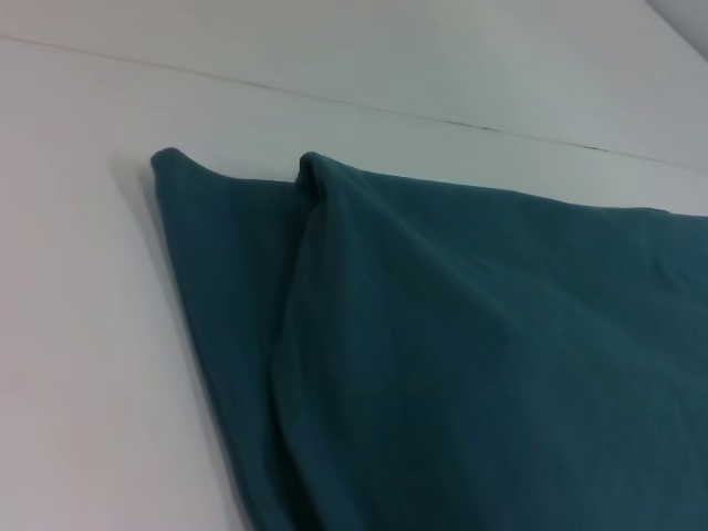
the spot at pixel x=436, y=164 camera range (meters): 0.399
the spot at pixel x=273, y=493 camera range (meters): 0.210
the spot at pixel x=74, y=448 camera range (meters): 0.195
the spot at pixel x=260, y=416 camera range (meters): 0.226
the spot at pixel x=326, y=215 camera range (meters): 0.275
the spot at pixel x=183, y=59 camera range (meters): 0.351
